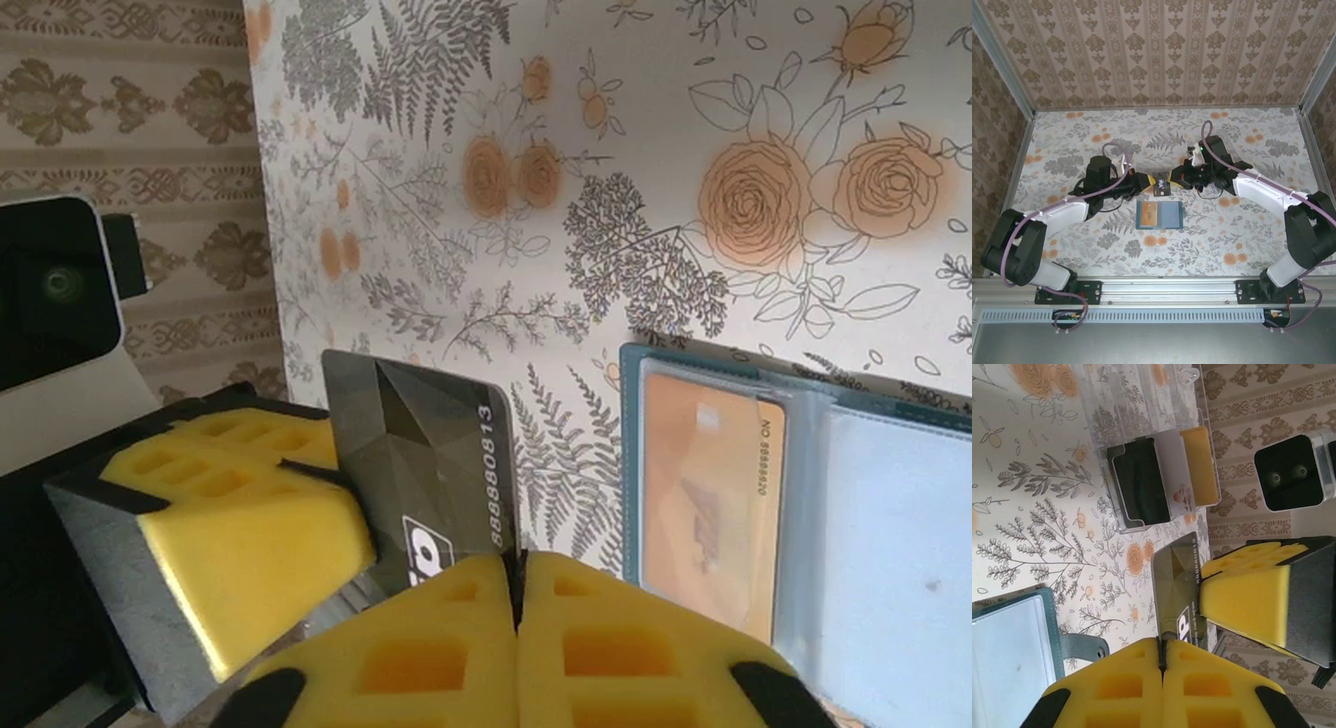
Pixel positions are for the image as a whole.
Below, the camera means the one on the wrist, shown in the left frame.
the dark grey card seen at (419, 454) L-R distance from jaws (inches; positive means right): -0.6
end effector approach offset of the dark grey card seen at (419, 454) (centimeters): 1.7
